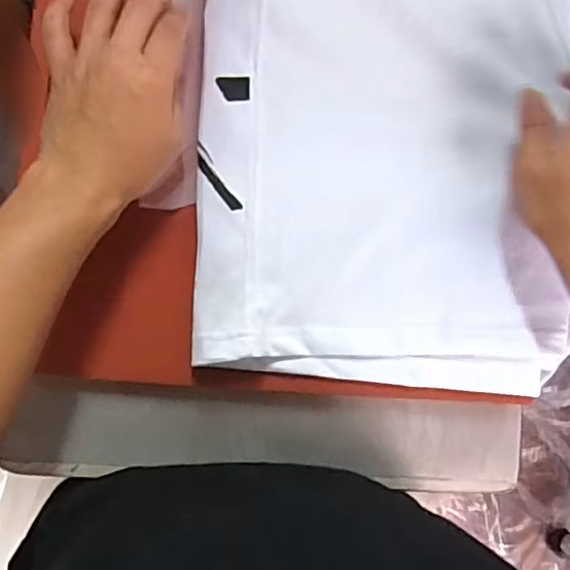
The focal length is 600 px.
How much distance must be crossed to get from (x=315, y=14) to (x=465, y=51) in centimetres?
11.7

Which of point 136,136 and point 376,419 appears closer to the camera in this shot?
point 136,136

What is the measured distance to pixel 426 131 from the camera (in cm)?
45.8

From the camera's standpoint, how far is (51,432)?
43.5 centimetres

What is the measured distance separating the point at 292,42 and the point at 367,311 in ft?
0.680

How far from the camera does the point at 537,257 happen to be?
0.458 m

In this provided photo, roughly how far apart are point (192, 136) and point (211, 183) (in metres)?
0.039

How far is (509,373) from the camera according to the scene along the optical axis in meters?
0.472

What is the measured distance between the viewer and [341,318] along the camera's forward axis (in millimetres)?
448

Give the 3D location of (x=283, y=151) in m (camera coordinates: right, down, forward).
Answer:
(-0.002, -0.098, 0.446)

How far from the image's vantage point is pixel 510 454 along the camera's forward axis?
48.4 centimetres

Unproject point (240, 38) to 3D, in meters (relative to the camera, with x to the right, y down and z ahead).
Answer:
(-0.033, -0.179, 0.443)

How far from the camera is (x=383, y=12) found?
0.462 metres

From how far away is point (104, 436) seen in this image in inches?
17.26

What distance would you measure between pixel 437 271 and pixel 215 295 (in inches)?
6.72

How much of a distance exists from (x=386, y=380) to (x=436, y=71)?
23.6cm

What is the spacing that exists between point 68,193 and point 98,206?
1.9 cm

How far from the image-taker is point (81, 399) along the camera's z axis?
0.439 m

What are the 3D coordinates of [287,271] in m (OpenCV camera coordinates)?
(0.002, -0.010, 0.440)
